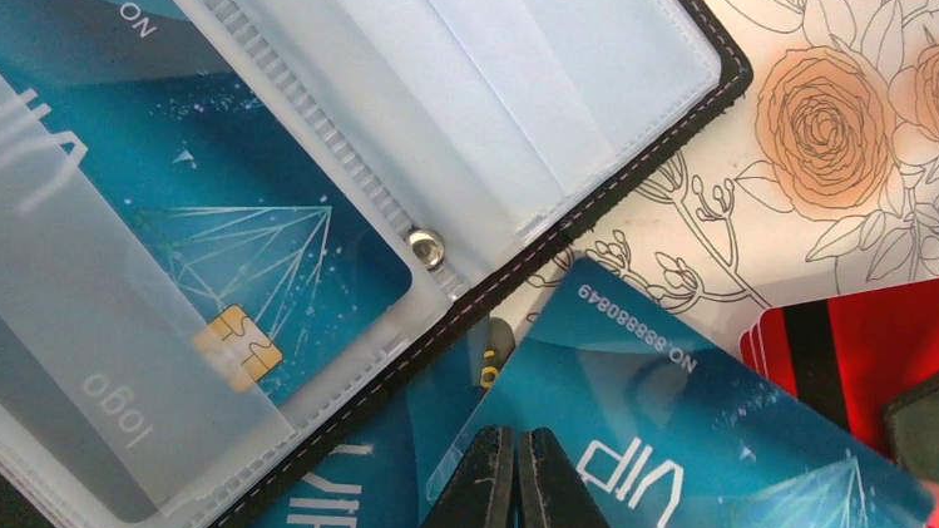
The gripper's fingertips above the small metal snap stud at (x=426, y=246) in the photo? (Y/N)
N.
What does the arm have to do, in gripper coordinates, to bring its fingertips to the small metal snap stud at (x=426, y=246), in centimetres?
left by 1.5 / up by 3.6 / forward by 1.1
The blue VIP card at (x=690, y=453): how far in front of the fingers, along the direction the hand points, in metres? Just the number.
0.005
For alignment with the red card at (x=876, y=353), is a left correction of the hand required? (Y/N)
N.
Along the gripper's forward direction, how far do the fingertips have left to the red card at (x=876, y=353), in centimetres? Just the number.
2.3
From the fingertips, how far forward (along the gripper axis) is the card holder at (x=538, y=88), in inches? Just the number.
1.1
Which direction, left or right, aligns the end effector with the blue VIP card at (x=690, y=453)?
right
